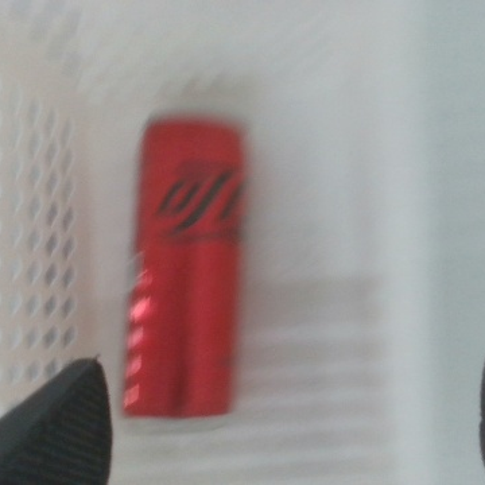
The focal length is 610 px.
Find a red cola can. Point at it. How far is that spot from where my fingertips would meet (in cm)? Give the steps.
Where the fingertips would meet: at (295, 401), depth ≈ 11.9 cm
Red cola can: at (187, 262), depth ≈ 27.6 cm
Ahead = object depth − fingertip depth = 27.6 − 11.9 = 15.7 cm
Right of the fingertips ≈ -4.4 cm
Down from the fingertips ≈ -2.2 cm
Straight-line distance = √(ahead² + right² + down²) = √(15.7² + (-4.4)² + (-2.2)²) = 16.5 cm
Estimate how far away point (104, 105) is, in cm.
32.9
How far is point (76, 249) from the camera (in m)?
0.312
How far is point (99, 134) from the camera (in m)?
0.330
